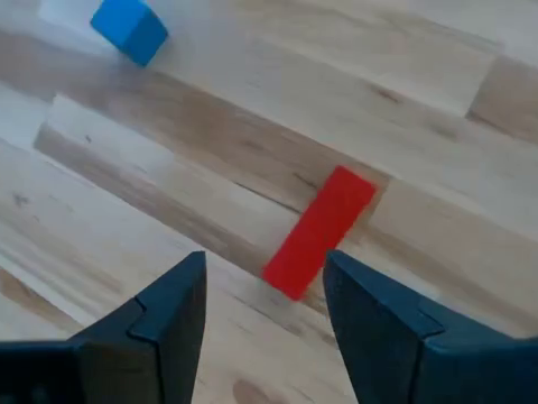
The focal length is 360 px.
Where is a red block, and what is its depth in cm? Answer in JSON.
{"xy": [337, 205], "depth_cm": 19.7}
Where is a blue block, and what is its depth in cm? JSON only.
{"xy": [127, 23], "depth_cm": 21.8}
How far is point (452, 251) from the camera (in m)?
0.19
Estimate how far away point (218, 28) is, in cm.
23.5
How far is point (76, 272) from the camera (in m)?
0.25
